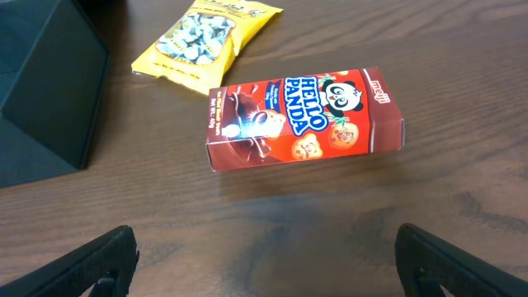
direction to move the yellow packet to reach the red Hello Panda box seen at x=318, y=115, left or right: right
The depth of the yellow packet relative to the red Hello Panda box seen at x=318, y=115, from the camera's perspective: farther.
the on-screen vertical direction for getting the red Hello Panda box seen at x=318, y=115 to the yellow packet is up
